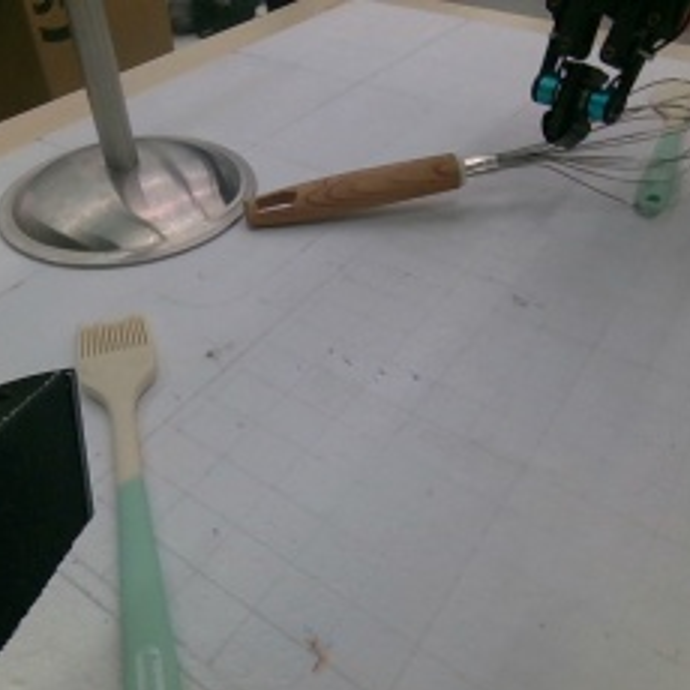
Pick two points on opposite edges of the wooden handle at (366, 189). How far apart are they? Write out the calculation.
Physical span ~ 11.8 cm
Opposite edges: (246, 216), (460, 169)
Span in pixels = sqrt((460 - 246)**2 + (216 - 169)**2) = 219 px
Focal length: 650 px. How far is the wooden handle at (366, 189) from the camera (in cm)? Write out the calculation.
Depth = focal length * physical span / span in pixels = 650 * 11.8 / 219 = 35.0 cm
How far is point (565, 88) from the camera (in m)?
0.328
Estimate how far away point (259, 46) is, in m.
0.579
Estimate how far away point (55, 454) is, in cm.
8.6
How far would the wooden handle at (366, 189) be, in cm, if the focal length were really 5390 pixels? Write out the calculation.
Depth = focal length * physical span / span in pixels = 5390 * 11.8 / 219 = 290.4 cm
